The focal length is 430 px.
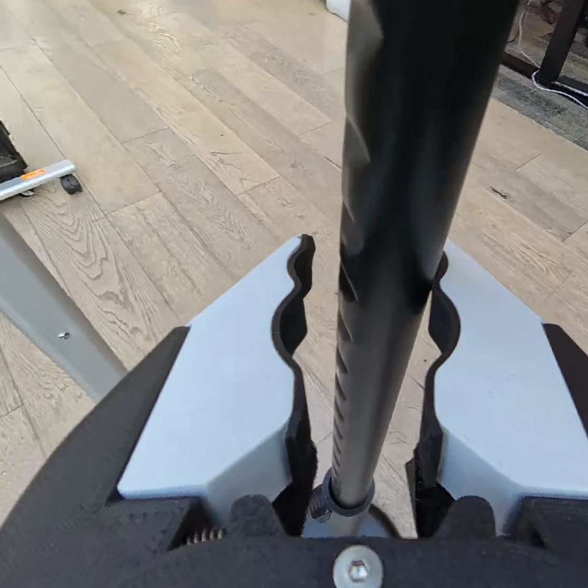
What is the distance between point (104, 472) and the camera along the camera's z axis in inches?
2.87

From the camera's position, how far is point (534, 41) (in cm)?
195.6

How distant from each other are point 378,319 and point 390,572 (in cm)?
6.9

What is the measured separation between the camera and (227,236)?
125.4cm

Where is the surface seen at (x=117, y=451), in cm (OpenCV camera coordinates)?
(-2.7, 2.5, 7.6)

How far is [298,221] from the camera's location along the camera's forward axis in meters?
1.272

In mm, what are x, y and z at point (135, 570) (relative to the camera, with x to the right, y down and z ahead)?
(-19, 34, 60)

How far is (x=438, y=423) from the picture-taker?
0.228 feet

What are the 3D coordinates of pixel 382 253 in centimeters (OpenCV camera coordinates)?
(2.1, -0.9, 9.3)

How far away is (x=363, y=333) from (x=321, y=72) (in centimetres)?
192.9

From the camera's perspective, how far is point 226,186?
54.33 inches

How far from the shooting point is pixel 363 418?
16.9 cm

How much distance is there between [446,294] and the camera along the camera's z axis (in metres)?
0.097

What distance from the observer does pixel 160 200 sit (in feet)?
4.448
